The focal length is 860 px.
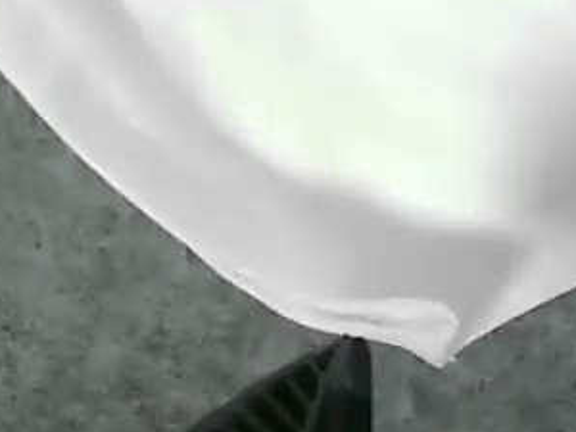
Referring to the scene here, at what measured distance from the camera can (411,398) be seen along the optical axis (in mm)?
187

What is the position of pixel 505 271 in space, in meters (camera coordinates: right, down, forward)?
(0.043, 0.011, 0.169)

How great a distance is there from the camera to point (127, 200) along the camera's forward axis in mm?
176

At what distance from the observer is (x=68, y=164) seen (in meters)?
0.174

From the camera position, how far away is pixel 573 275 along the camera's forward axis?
6.55 inches

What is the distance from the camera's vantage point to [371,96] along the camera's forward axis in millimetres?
157

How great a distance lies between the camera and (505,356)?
178mm

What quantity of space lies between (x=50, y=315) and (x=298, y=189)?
2.44 inches

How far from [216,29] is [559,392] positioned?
0.102 metres

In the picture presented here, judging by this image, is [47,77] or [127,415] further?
[127,415]

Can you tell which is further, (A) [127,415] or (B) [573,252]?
(A) [127,415]

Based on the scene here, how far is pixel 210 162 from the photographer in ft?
0.554

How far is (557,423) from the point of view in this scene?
0.183 m

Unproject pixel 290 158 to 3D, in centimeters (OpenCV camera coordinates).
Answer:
(0.1, -1.1, 16.6)

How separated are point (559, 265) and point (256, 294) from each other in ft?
0.204

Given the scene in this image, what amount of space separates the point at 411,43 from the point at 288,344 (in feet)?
0.232

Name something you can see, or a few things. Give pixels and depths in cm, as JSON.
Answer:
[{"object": "white shirt", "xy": [417, 54], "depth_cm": 15.2}]
